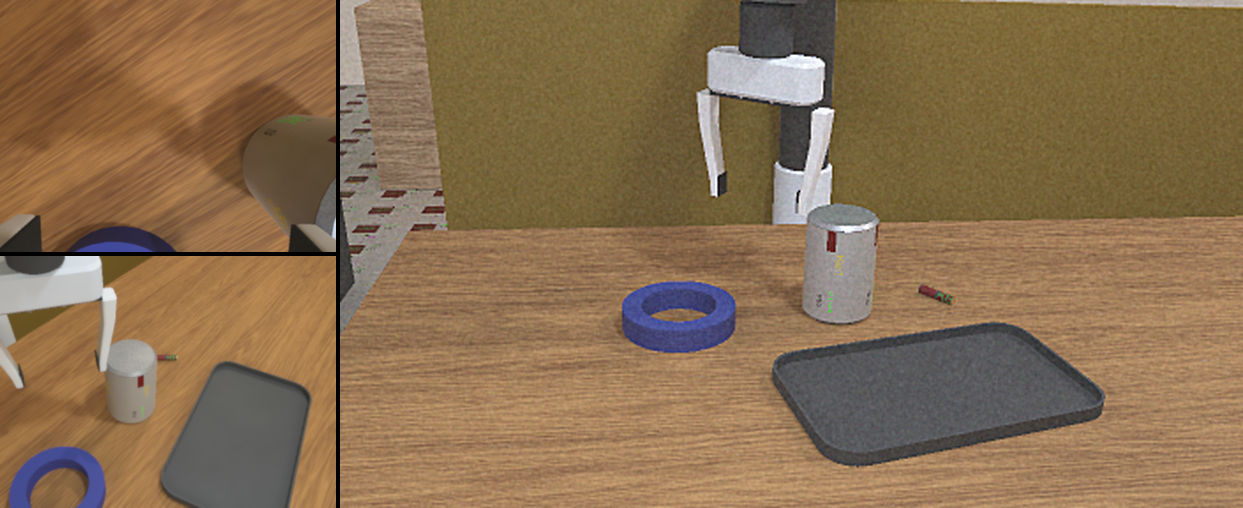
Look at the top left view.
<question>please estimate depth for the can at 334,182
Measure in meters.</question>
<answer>about 0.095 m</answer>
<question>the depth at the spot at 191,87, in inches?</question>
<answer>about 7.8 in</answer>
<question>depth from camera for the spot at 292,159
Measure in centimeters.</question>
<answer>about 12.8 cm</answer>
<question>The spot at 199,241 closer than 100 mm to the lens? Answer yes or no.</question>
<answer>no</answer>
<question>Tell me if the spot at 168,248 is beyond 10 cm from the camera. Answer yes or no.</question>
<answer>yes</answer>
